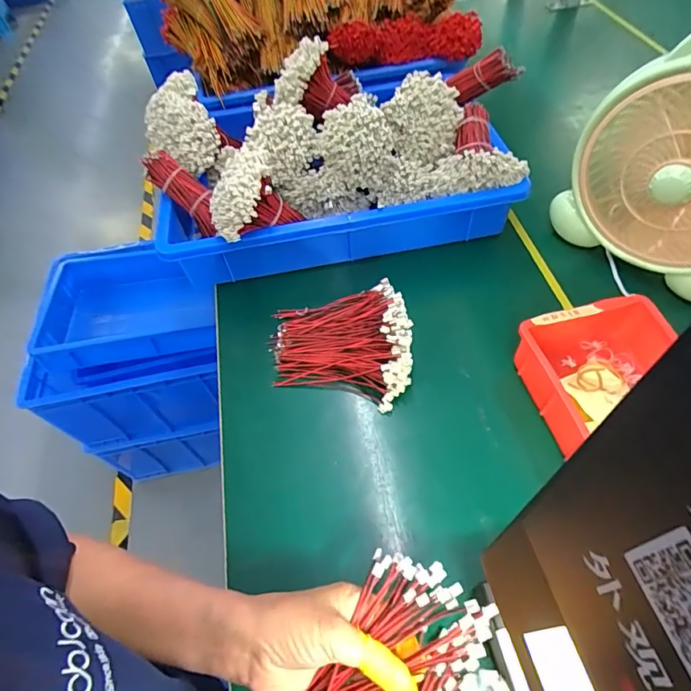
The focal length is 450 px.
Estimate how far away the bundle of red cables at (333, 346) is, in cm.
47.7
